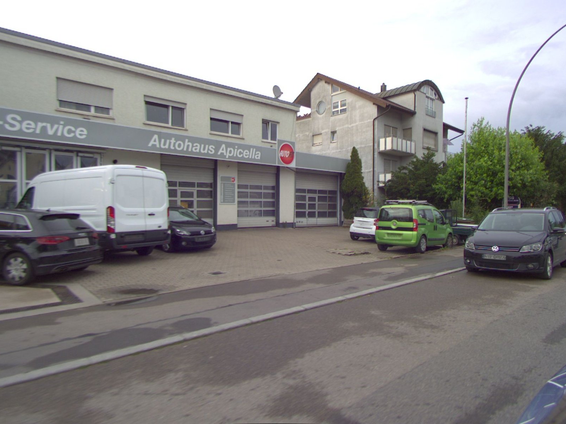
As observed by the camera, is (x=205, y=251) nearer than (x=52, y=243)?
No

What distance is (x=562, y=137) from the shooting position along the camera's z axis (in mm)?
24266

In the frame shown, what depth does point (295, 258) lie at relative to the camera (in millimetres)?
10625

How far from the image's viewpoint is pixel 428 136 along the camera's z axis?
103 feet

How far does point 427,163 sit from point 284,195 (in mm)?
12481

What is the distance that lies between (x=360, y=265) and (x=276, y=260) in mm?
2358

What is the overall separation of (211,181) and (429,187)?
15.9 m

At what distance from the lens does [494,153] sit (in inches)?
871

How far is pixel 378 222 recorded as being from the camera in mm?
13199

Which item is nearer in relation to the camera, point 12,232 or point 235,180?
point 12,232

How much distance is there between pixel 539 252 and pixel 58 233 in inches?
396

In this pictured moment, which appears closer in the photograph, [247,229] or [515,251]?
[515,251]

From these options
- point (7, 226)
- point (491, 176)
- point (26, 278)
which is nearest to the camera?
point (26, 278)

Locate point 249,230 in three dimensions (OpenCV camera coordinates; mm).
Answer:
(-1764, 930, 18566)

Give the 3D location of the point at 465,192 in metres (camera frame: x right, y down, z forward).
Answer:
(11.98, -1.25, 23.28)

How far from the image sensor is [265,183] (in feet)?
67.1

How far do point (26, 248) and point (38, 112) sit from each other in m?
7.72

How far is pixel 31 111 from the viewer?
1197 cm

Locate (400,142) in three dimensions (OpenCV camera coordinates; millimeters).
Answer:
(9335, -5286, 27947)

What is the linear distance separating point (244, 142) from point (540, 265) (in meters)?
13.5

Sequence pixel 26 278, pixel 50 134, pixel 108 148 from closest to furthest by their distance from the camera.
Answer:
pixel 26 278 < pixel 50 134 < pixel 108 148

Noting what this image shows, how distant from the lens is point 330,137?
104ft

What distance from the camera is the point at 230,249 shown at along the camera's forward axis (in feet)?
39.3
